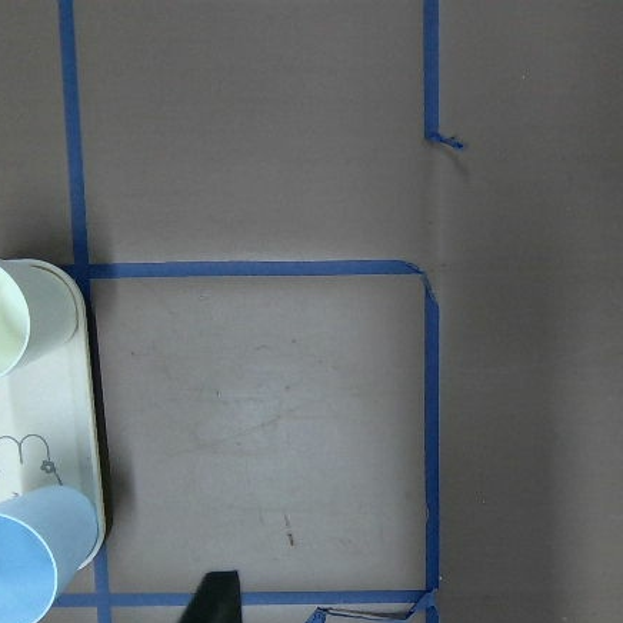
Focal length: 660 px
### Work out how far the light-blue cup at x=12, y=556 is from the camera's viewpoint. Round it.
46 centimetres

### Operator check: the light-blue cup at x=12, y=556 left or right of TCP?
left

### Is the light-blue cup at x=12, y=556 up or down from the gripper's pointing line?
down

